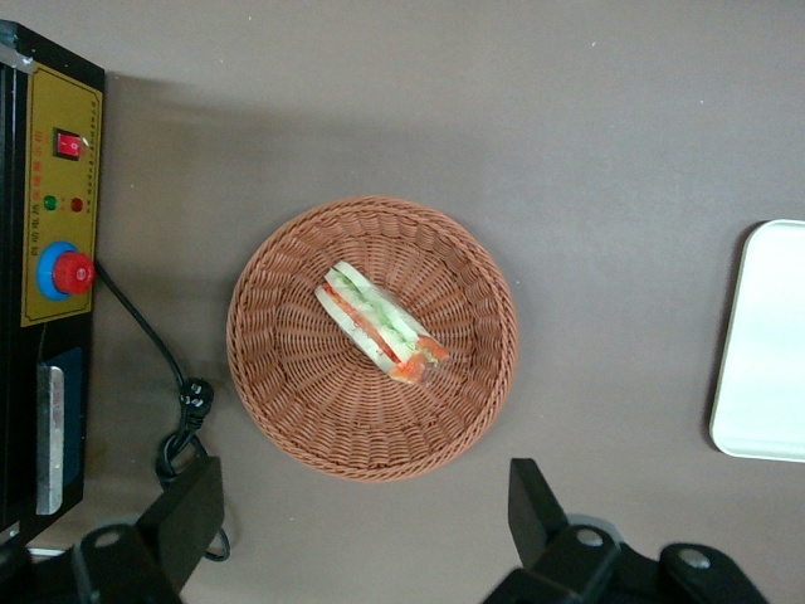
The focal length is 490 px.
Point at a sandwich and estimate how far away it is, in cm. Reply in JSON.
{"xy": [376, 321], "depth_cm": 45.4}
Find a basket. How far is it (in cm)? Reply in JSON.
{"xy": [288, 378], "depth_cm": 53.9}
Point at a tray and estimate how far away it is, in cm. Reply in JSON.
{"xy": [767, 339], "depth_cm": 53.7}
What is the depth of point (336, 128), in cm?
51.9
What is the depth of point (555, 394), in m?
0.554
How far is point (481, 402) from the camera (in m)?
0.509
